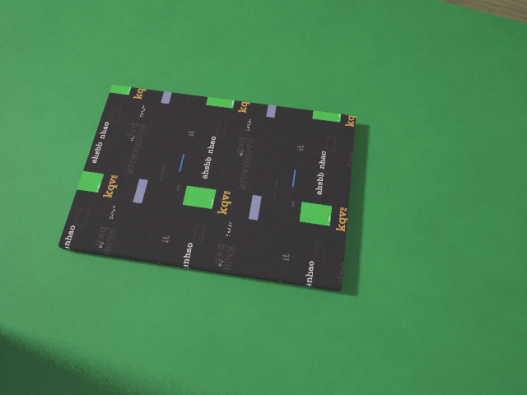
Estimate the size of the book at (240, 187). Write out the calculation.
Actual size ≈ 19.7 cm
Opposite edges: (85, 164), (348, 203)
Apparent size = √((348 − 85)² + (203 − 164)²) = 266 px
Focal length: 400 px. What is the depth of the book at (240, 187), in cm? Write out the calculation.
Distance from the camera = focal length × actual size / apparent size = 400 × 19.7 / 266 = 29.6 cm
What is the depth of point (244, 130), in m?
0.308
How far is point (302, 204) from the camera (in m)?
0.287
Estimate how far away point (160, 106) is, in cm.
31.5
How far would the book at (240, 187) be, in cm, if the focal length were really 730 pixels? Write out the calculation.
Distance from the camera = focal length × actual size / apparent size = 730 × 19.7 / 266 = 54.1 cm
